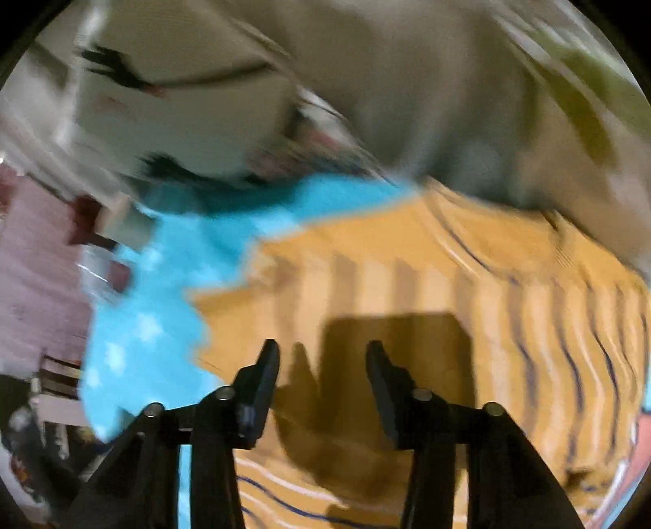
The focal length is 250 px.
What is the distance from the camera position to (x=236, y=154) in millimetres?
212

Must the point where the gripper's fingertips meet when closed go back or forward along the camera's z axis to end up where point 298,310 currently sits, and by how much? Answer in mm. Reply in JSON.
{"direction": "forward", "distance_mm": 70}

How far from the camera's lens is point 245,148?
0.207 m

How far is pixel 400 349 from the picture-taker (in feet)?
0.537

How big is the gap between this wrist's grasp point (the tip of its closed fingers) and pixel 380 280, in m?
0.081

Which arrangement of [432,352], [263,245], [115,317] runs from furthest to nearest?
[115,317] > [263,245] > [432,352]

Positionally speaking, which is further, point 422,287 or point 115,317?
point 115,317

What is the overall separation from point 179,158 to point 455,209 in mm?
266

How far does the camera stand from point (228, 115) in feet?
0.516

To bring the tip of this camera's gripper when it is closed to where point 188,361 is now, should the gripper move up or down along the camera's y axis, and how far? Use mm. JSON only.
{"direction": "down", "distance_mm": 53}

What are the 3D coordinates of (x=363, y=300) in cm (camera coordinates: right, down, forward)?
(3.1, 1.6, 18.5)

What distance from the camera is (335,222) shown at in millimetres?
221

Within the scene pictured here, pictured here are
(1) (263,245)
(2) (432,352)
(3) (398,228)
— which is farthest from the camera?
(1) (263,245)

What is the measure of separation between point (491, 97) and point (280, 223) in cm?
23.2

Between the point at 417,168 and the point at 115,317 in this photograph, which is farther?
the point at 115,317

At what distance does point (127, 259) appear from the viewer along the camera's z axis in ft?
1.149

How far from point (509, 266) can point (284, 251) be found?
20.1 centimetres

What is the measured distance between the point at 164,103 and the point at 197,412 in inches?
7.86

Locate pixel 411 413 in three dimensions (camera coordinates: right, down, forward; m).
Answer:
(0.030, 0.045, 0.072)

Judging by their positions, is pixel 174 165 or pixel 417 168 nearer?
pixel 174 165

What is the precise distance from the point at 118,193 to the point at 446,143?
57.0cm

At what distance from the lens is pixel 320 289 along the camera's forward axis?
0.660 ft

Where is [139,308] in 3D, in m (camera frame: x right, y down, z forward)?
(-0.269, 0.042, 0.296)

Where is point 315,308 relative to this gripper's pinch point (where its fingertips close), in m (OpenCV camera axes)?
(-0.006, -0.014, 0.066)

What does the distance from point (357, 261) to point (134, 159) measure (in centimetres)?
26.2

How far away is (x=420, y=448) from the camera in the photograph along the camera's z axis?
5.6 cm

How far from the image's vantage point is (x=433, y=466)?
4.8 cm
